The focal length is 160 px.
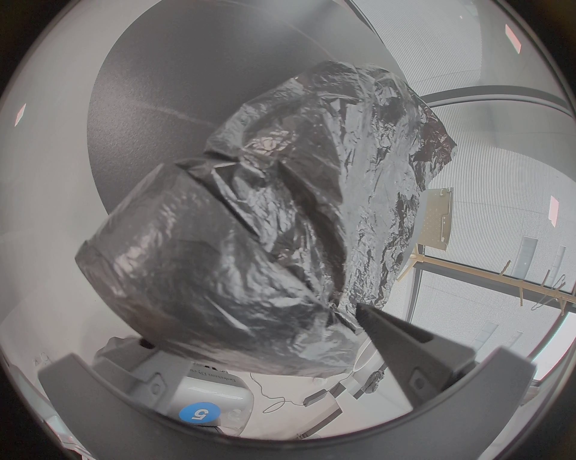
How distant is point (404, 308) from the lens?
4.687 ft

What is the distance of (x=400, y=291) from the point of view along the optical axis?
121.6 centimetres

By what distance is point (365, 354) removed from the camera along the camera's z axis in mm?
598

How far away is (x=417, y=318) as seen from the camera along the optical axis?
5.123 ft

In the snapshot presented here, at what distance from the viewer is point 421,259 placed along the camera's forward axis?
0.877 metres

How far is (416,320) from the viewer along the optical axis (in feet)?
5.153
